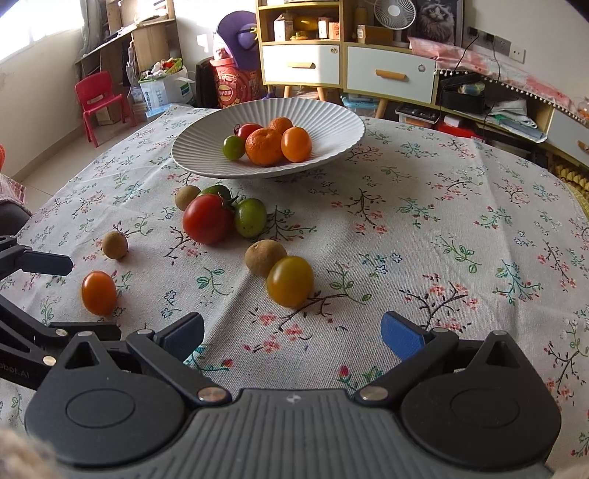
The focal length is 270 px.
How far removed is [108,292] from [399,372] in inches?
7.71

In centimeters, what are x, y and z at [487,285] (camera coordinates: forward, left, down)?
(16.3, -14.3, 2.5)

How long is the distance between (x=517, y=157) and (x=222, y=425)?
480 millimetres

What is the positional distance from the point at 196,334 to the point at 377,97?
1.233 m

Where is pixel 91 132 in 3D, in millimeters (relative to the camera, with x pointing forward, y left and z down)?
(1355, 1357, -799)

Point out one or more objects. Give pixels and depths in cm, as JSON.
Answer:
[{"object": "red tomato", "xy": [207, 218], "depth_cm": 20.0}, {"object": "yellow tomato", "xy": [290, 281], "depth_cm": 16.0}, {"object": "orange tomato", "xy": [98, 292], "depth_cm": 16.3}, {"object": "brown longan", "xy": [114, 245], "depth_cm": 20.4}, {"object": "red chair", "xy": [101, 103], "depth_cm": 135.0}, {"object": "white ribbed bowl", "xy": [331, 122], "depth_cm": 30.4}]

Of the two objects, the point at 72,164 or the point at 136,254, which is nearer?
the point at 136,254

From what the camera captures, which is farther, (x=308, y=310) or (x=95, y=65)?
(x=95, y=65)

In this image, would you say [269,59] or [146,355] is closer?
[146,355]

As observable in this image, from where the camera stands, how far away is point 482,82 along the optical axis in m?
0.713

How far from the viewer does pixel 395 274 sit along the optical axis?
0.596ft

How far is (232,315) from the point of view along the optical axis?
0.560 ft

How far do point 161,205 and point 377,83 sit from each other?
1.050 metres

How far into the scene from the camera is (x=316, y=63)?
975 millimetres

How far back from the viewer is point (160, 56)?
1.364 meters

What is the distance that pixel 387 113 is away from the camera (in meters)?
1.077

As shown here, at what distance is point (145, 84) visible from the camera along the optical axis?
1272mm

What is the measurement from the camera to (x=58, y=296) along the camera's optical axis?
0.185m
